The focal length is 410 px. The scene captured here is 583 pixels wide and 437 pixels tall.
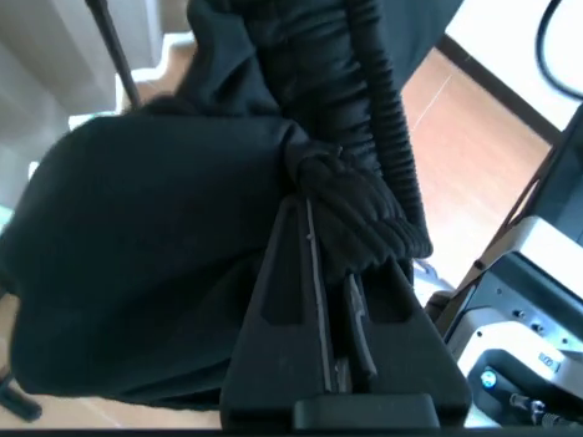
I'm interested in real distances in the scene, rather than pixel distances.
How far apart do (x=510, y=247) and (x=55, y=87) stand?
1.096 m

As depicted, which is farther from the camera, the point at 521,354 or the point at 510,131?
the point at 510,131

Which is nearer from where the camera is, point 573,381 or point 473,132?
point 573,381

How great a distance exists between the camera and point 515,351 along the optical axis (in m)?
0.435

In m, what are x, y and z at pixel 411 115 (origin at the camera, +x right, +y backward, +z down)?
(0.436, -1.473, -0.375)

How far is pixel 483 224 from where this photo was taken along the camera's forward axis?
4.729 ft

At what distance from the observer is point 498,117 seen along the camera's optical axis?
1.546 m

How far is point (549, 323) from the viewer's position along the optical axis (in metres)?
0.465

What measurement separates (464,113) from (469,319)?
4.164 feet

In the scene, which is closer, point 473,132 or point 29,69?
point 29,69

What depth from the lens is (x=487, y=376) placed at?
17.07 inches

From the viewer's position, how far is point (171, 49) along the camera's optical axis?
134.3cm

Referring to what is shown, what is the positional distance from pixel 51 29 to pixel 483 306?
942 mm

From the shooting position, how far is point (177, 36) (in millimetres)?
1326

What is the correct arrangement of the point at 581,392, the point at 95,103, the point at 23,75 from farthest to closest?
the point at 95,103 > the point at 23,75 > the point at 581,392

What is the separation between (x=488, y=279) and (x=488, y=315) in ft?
0.140

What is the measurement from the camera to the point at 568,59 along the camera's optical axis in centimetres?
126.8

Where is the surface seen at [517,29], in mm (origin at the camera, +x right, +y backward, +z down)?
(739, -1320, -620)

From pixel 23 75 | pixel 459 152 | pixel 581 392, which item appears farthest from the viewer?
pixel 459 152

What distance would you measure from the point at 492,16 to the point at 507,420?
53.54 inches

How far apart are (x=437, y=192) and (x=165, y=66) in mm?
1025

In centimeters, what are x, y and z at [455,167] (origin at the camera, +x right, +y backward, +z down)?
(59.4, -147.0, -18.5)

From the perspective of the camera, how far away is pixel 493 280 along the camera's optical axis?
46.9cm
